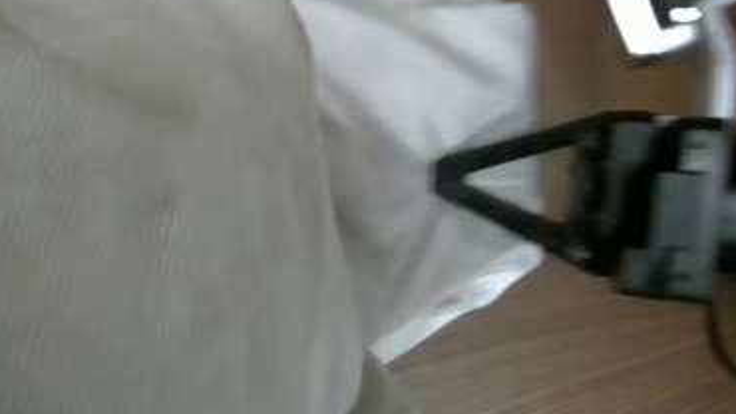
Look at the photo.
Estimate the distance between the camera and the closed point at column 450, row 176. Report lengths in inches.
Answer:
11.9 inches
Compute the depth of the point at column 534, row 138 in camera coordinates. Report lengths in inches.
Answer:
11.2 inches
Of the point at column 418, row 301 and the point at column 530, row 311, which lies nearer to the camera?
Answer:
the point at column 418, row 301
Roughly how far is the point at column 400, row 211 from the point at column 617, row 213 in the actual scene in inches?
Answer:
3.4 inches
